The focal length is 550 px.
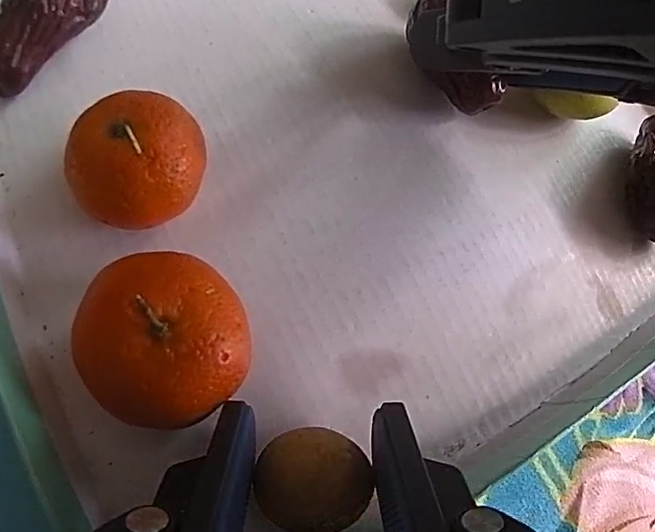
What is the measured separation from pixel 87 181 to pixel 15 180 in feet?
0.125

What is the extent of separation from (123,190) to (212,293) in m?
0.033

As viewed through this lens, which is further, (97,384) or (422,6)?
(422,6)

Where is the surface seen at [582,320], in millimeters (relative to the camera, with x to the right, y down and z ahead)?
(85, 18, 169)

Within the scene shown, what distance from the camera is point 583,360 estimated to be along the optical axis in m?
0.164

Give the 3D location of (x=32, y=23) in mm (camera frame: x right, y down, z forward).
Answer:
(-87, -73, 136)

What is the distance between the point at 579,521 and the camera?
0.142 metres

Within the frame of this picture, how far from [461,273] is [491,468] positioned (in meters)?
0.061

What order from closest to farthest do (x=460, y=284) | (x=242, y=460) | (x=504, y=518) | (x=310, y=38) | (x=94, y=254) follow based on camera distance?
1. (x=504, y=518)
2. (x=242, y=460)
3. (x=94, y=254)
4. (x=460, y=284)
5. (x=310, y=38)

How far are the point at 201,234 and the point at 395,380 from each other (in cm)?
6.6

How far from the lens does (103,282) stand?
10.9cm

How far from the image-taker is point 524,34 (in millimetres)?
78

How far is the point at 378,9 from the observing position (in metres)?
0.197

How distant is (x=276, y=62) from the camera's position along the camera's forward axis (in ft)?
0.575

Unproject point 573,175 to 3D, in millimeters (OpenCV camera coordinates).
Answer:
(92, -34, 190)

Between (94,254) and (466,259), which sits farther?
(466,259)

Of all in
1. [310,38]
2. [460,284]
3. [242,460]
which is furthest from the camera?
[310,38]

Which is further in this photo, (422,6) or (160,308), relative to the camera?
(422,6)

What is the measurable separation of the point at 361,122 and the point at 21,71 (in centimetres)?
10.9

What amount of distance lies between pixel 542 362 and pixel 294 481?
3.61 inches

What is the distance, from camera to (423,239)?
0.537 feet

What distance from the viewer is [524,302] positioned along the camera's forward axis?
165 millimetres

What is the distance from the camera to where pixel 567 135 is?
0.646 feet
